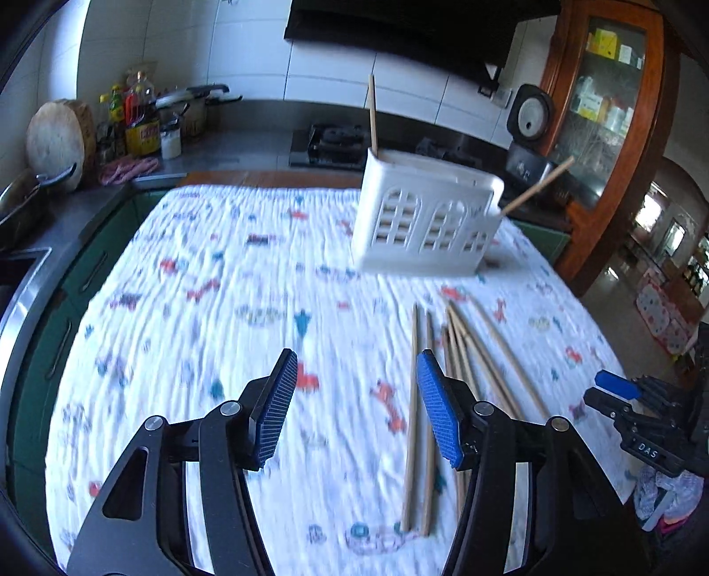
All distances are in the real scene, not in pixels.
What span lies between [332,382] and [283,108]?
1.054 meters

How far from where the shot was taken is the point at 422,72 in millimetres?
860

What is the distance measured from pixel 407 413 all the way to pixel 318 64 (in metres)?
1.142

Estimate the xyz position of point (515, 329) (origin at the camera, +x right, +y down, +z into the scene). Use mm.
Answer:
(213, 58, 322)

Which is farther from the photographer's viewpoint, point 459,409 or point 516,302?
point 516,302

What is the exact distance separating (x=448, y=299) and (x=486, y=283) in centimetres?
9.8

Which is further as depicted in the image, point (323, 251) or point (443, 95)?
point (443, 95)

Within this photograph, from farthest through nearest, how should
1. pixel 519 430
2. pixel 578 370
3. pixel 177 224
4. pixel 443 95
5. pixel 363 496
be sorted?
pixel 443 95 > pixel 177 224 > pixel 578 370 > pixel 363 496 > pixel 519 430

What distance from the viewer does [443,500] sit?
6.43 inches

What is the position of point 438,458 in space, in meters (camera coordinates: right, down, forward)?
(0.069, 0.146, 0.192)

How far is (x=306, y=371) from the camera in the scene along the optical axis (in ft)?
0.773

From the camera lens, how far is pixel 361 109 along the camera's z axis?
0.943 metres

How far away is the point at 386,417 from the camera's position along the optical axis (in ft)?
0.708

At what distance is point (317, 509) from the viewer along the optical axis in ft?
0.486

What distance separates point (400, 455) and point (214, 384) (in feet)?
0.553

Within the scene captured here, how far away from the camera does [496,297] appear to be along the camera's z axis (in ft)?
1.205

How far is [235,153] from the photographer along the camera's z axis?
25.68 inches

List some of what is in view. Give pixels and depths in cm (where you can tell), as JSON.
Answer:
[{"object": "patterned cloth", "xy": [199, 310], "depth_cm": 25.6}, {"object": "round chopping block", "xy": [58, 137]}, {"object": "white slotted utensil holder", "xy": [425, 221], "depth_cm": 30.6}, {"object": "gas stove", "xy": [336, 137], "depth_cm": 77.3}]
